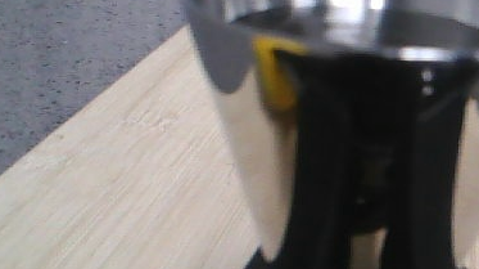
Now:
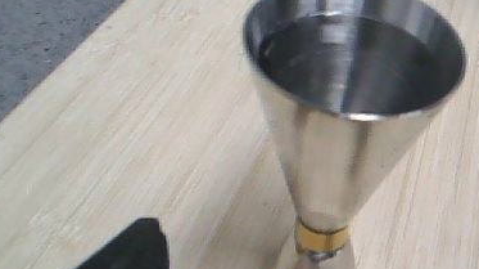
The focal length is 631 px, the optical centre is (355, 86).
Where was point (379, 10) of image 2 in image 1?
moved
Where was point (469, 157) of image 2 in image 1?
out of view
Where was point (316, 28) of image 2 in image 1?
moved
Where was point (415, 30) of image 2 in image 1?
moved
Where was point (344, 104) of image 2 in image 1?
moved
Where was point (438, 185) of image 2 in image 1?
out of view
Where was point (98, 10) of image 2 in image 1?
[52, 122]
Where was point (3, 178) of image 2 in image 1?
out of view
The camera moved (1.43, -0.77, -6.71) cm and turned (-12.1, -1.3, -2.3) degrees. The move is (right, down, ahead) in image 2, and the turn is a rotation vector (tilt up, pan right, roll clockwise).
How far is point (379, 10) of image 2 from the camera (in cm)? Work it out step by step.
Same point in image 1: it moved, so can't triangulate
Estimated depth ≈ 15.0 cm
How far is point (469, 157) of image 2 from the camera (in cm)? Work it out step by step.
Same point in image 1: out of view, so can't triangulate
Estimated depth ≈ 27.6 cm
